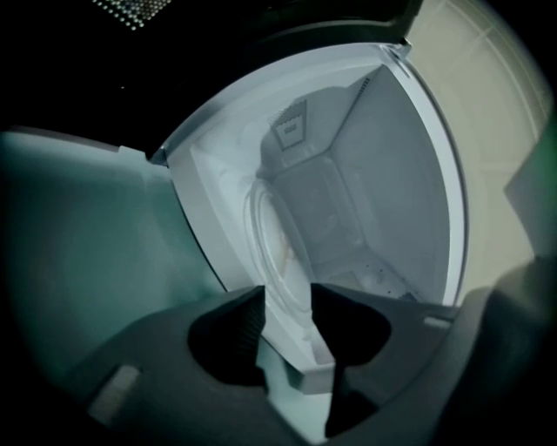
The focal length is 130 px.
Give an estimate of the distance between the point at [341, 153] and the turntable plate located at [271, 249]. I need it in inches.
Best guess: 9.8 in.
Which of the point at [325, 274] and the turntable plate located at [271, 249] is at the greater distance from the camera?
The point at [325, 274] is deeper.
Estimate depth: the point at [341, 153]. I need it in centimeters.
I'd estimate 25.3 cm.
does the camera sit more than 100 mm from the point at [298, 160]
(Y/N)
Y
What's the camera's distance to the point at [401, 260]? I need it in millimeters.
The point at [401, 260] sits about 180 mm away.
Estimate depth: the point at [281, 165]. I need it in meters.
Estimated at 0.315 m.
